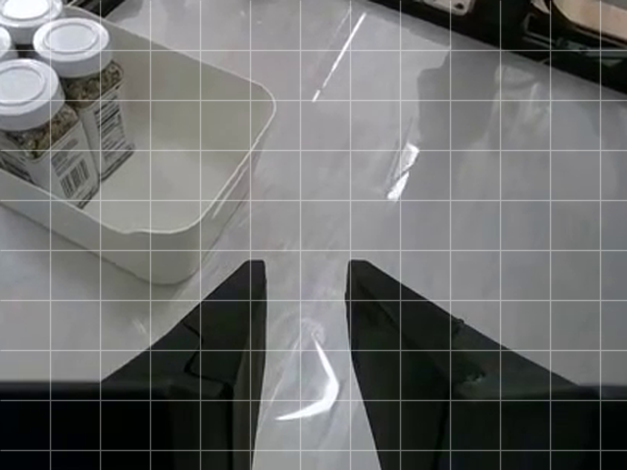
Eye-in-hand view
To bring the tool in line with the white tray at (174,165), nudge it left.
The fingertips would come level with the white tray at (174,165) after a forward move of 272 mm.
